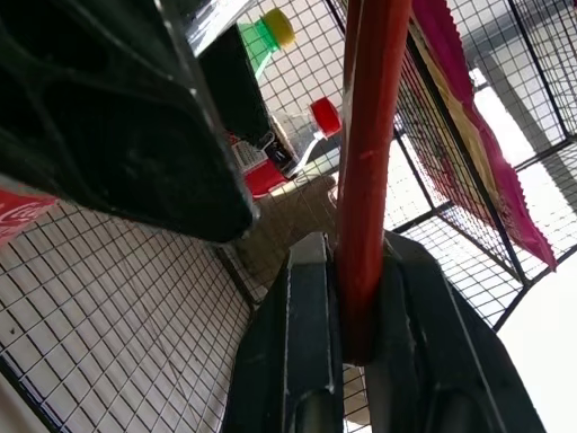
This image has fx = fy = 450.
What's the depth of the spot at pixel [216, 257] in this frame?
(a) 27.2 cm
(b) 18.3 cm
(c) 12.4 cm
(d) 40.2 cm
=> d
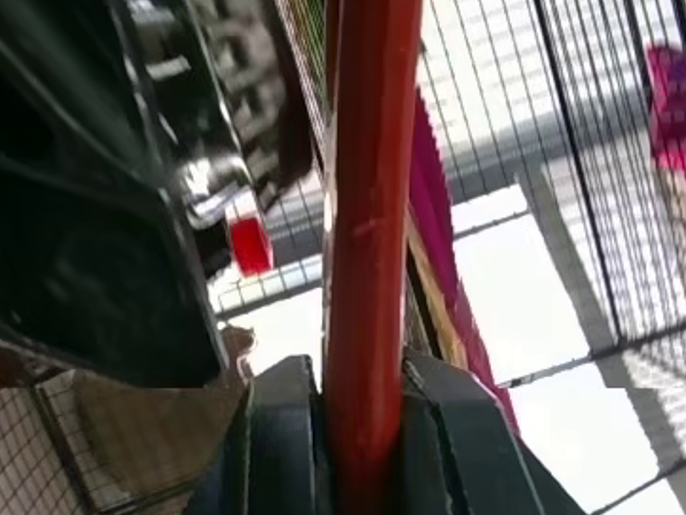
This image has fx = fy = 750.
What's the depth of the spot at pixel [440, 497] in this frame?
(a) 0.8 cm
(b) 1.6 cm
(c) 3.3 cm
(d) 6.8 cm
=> d
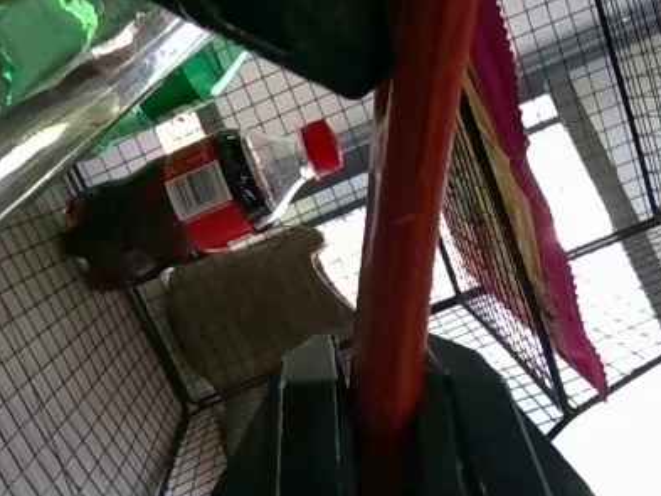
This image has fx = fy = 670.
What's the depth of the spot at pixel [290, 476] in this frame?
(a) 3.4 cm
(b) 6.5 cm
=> b
